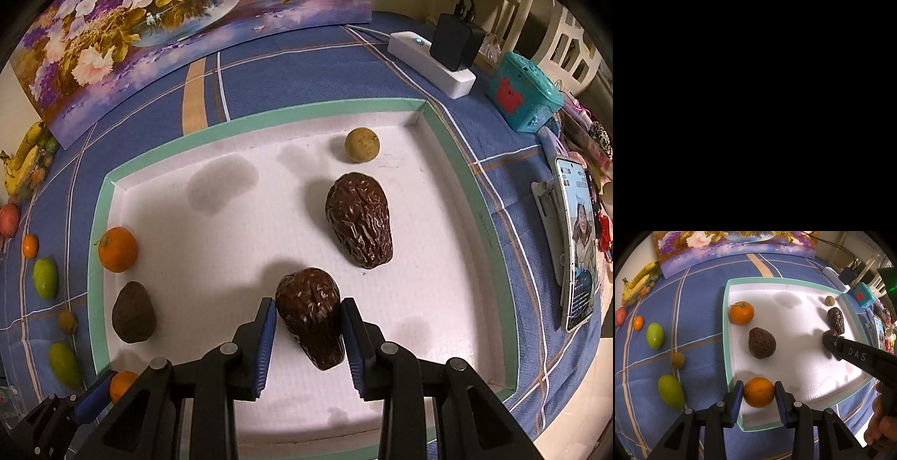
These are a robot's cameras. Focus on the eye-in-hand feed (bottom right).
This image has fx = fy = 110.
[request] Estimate depth: the spot at (679, 317). [centimetres] Tell me briefly.
[reply] Depth: 15.9 cm.
[request] Guess how far the spot at (831, 344) is from the lens. [centimetres] Tell me briefly.
[reply] Somewhere near 14.7 cm.
[request] What's the camera depth reading for the dark-brown rough egg-shaped fruit @ (761, 345)? [centimetres] Answer in a sentence.
[reply] It's roughly 12.6 cm from the lens.
[request] quick check: the spot at (736, 346) or the round orange @ (759, 392) closer to cam? Tell me briefly.
[reply] The round orange @ (759, 392), I think.
[request] What's the distance to the blue plaid tabletop @ (699, 301) from the camera position? [centimetres] Tell me briefly.
[reply] About 17.0 cm from the camera.
[request] please estimate depth for the stemmed tangerine @ (741, 312)
[centimetres] Tell me briefly.
[reply] Somewhere near 13.6 cm.
[request] Say how far the stemmed tangerine @ (741, 312) is from the round orange @ (759, 392). [centimetres] Tell me briefly.
[reply] About 10.3 cm, straight-line.
